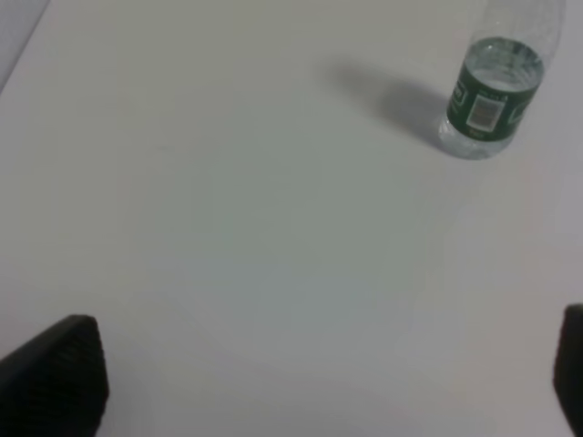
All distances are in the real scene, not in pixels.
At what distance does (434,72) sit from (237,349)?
1.095 ft

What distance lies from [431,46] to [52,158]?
1.214 ft

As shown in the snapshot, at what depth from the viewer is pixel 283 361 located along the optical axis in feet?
1.13

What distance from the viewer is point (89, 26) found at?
22.19 inches

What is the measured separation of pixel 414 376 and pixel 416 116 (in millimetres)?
242

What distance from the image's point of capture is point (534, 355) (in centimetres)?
35.2

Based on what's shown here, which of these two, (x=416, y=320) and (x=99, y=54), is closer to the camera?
(x=416, y=320)

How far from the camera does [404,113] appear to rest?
494 millimetres

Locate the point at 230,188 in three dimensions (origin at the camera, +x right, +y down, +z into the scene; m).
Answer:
(-0.047, -0.021, 0.433)

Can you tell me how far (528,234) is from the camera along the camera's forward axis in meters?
0.41

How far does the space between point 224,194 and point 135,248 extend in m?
0.08

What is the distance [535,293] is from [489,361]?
6.5 cm

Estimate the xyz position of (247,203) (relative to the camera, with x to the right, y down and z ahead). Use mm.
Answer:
(-33, -9, 424)

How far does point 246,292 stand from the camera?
374 millimetres

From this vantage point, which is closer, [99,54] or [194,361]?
[194,361]

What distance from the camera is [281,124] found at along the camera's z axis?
481 millimetres

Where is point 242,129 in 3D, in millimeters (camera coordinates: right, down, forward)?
(-41, -73, 475)

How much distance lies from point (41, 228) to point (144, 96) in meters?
0.16

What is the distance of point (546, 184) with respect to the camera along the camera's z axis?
44.4 centimetres

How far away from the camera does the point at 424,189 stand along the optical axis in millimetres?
437
